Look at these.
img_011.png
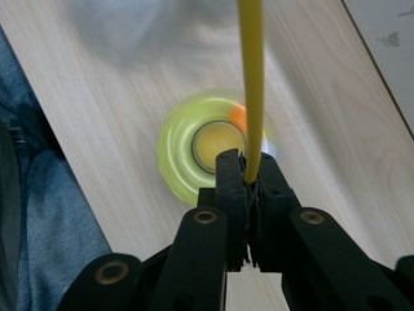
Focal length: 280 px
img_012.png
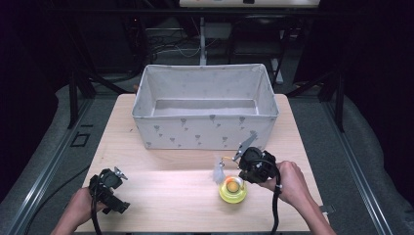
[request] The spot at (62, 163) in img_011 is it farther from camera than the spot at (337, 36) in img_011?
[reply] Yes.
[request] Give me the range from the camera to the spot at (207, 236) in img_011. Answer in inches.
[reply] Roughly 2.6 in.
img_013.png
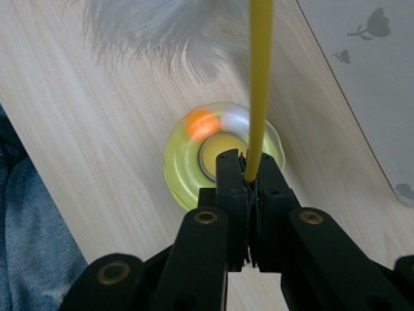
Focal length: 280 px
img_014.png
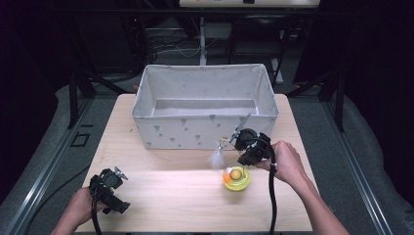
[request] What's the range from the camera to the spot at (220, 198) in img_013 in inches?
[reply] Roughly 3.2 in.
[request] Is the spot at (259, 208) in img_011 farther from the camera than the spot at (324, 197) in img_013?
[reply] No.
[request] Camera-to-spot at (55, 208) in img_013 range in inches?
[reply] Roughly 11.1 in.
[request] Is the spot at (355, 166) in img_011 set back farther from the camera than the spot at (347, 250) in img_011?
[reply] Yes.
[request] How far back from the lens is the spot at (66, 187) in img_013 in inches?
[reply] Roughly 10.2 in.
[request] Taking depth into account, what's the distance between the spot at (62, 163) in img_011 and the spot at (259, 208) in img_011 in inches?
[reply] Roughly 10.8 in.
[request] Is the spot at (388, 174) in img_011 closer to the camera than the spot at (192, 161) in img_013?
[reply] No.
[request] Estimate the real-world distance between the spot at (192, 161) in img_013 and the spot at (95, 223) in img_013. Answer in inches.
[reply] Roughly 5.3 in.
